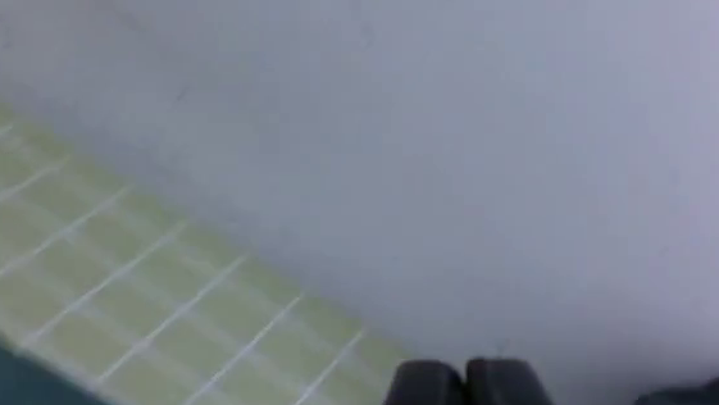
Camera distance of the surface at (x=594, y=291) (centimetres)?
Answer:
64.7
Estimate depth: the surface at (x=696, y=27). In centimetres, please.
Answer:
53.1
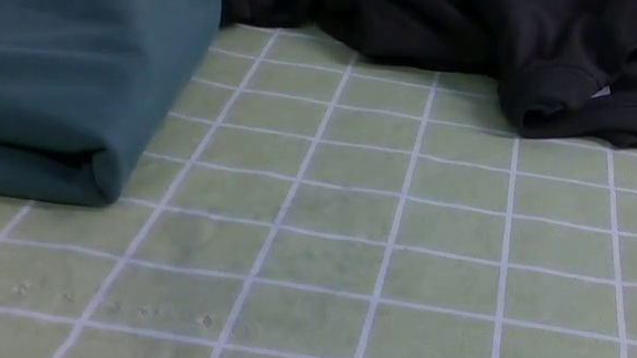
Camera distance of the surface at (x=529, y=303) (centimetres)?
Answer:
38.2
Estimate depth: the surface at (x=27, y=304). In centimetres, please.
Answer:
37.3
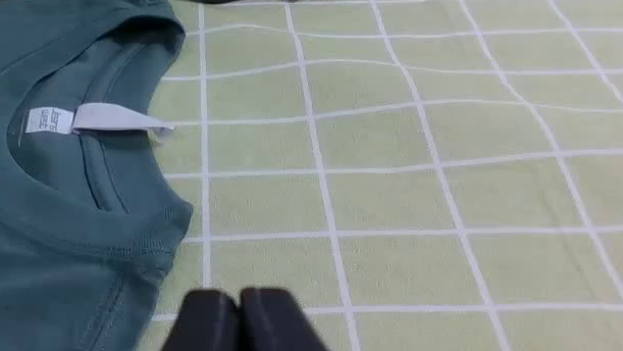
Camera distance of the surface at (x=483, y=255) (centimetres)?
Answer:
34.9
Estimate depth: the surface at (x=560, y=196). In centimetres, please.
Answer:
37.8
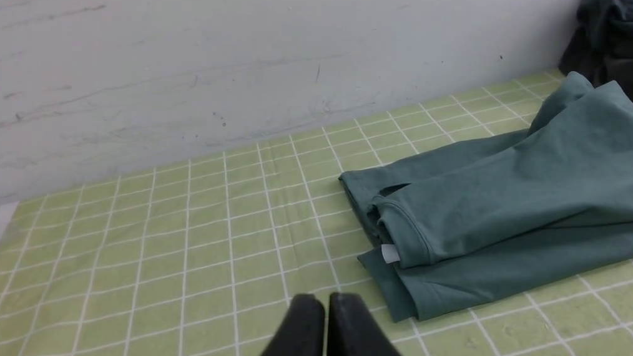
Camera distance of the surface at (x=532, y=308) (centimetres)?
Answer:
44.9
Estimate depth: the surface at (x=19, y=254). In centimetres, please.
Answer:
65.5
